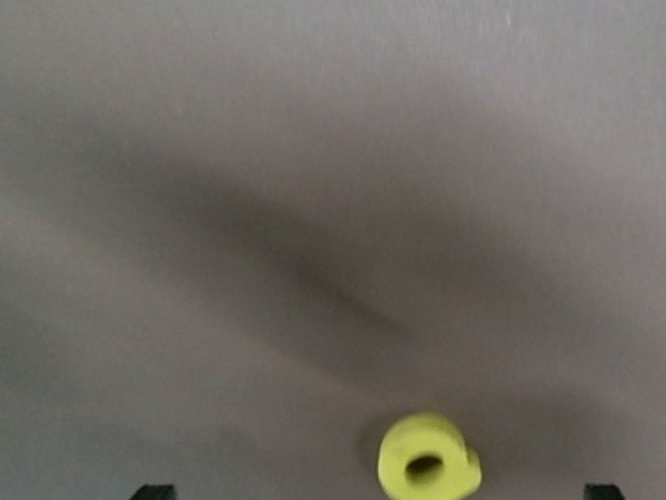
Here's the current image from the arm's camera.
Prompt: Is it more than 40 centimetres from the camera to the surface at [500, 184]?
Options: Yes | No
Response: No

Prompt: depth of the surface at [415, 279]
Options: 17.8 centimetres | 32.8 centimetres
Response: 17.8 centimetres

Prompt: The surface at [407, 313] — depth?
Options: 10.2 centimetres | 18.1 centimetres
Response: 18.1 centimetres

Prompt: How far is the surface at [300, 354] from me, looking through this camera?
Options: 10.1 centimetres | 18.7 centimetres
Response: 18.7 centimetres

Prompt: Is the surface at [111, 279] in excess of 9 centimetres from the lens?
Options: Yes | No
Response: Yes

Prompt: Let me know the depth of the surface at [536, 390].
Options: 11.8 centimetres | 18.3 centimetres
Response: 18.3 centimetres

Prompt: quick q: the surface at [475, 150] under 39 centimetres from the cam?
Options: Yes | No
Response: Yes

